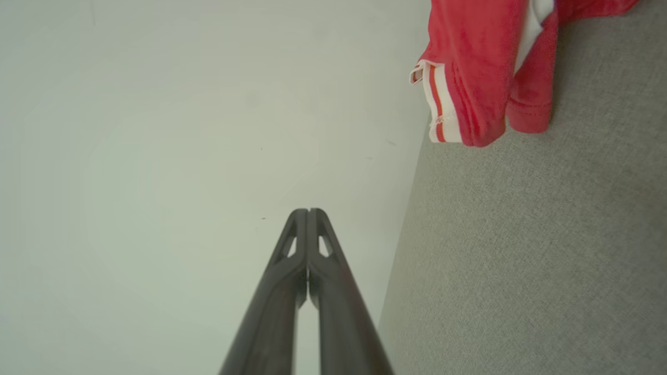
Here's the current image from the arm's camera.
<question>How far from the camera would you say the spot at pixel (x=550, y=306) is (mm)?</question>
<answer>169 mm</answer>
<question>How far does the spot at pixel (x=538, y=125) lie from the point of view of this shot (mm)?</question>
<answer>175 mm</answer>
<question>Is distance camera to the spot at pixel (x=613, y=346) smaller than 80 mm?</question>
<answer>No</answer>
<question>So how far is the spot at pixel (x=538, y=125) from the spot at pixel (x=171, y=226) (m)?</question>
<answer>0.635 m</answer>
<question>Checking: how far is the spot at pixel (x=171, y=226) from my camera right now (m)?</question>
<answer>0.609 m</answer>
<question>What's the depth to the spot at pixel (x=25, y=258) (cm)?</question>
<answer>60.3 cm</answer>
